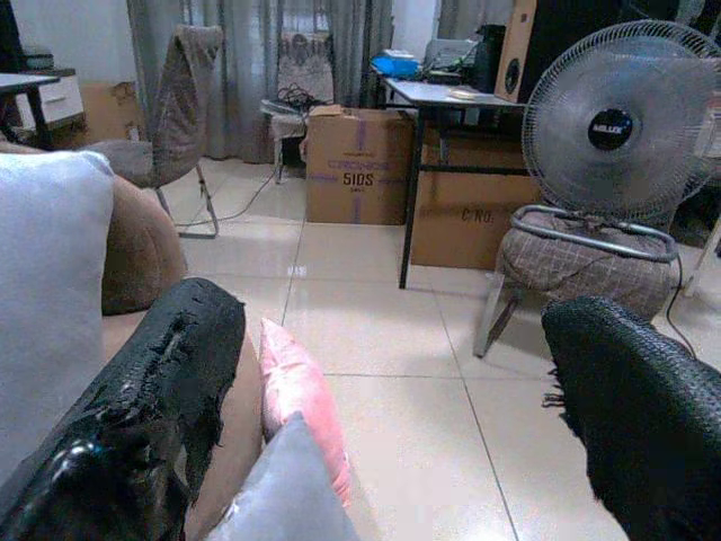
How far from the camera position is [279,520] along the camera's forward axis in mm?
577

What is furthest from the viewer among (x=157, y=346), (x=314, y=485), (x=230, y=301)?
(x=314, y=485)

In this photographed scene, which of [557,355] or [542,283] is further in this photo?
[542,283]

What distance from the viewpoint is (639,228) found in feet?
4.13

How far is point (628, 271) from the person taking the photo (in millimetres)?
1066

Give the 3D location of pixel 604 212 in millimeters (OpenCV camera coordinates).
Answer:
(647, -148, 1213)

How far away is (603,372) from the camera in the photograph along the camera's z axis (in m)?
0.08

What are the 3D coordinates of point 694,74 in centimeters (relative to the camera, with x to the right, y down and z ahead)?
(74.9, -43.4, 102.9)

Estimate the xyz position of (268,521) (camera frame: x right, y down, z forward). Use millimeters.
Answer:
(-113, 313, 568)

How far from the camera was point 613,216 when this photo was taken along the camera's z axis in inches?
50.14

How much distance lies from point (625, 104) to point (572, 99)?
11.7 cm

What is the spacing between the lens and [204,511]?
0.56 m

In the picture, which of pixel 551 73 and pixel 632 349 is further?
pixel 551 73

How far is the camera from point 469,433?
1.12m

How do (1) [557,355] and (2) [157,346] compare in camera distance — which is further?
(1) [557,355]

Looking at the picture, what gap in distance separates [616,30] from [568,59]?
111mm

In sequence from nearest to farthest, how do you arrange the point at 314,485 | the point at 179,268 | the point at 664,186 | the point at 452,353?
the point at 314,485 < the point at 179,268 < the point at 664,186 < the point at 452,353

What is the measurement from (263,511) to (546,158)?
105.2cm

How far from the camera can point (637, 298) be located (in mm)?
1054

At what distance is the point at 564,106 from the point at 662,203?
34.5cm

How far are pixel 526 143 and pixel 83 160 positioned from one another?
3.767 ft

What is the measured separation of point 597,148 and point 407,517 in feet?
3.05

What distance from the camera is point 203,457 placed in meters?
0.08
